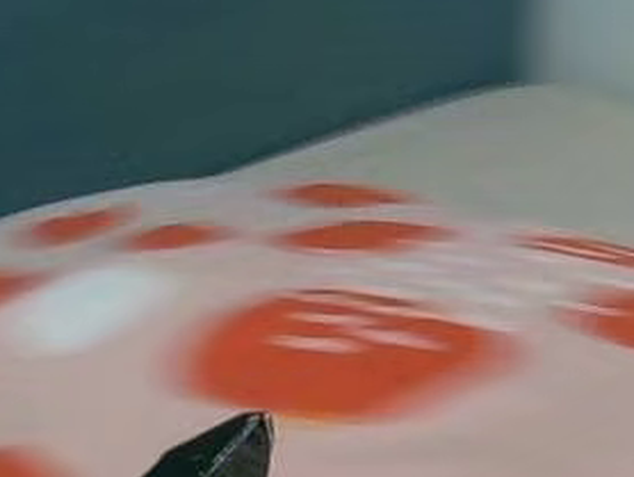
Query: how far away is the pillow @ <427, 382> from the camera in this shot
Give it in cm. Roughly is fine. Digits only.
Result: 18
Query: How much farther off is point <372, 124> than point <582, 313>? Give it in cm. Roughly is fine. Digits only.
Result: 71
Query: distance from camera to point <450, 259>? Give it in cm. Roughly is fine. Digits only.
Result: 26
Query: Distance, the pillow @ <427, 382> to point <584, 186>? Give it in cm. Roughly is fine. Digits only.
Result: 67
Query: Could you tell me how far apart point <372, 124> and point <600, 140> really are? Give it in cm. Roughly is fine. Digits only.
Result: 22
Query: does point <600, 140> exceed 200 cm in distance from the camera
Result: no
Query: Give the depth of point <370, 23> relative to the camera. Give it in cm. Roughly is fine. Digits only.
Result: 89
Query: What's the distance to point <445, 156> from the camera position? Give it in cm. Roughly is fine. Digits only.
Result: 88
